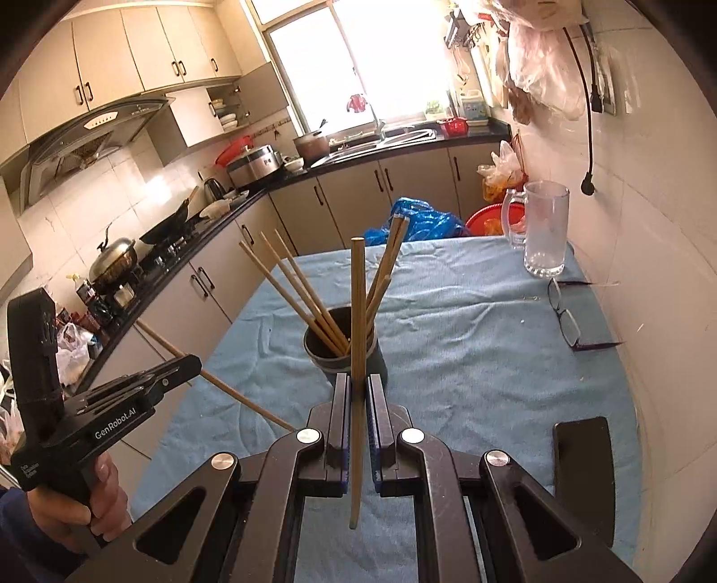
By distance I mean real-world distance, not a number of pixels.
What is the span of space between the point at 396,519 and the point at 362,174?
146.5cm

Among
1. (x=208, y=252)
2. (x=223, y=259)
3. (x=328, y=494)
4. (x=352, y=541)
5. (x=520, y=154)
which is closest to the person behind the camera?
(x=328, y=494)

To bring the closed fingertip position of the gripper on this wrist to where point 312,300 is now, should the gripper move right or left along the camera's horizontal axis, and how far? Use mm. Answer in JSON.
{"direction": "left", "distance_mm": 49}

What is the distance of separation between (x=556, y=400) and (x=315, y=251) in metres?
1.702

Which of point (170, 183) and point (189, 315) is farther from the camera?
point (170, 183)

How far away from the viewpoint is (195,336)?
3.501 feet

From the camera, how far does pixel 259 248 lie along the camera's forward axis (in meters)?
1.486

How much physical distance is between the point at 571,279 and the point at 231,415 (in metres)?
0.600

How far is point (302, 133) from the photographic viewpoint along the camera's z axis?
1751mm

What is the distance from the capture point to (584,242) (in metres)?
0.516

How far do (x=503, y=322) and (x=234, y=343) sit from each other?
1.583ft

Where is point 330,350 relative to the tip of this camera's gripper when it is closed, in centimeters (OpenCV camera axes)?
(-2.9, 1.2, 19.8)

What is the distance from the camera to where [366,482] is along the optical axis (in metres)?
0.256

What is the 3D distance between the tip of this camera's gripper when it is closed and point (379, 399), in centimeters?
3.0

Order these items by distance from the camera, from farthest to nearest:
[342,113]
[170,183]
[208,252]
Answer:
1. [342,113]
2. [170,183]
3. [208,252]

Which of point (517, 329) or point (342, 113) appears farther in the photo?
point (342, 113)

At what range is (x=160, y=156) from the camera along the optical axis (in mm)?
1239

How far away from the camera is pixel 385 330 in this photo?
1.376 feet

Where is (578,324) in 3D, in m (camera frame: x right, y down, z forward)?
(0.323, 0.020, 0.297)

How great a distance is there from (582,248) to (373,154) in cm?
109.2

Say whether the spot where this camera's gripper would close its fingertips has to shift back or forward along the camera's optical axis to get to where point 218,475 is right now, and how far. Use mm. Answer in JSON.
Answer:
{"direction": "back", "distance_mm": 72}

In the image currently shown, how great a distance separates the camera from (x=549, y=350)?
0.292m

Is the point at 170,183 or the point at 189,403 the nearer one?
the point at 189,403

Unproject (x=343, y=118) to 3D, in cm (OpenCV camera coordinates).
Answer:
(-7.7, -139.8, 165.4)

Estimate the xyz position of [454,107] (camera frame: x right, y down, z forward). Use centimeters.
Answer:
(62.9, -126.7, 129.2)

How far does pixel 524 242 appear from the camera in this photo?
1.337 ft

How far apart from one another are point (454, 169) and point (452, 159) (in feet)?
0.177
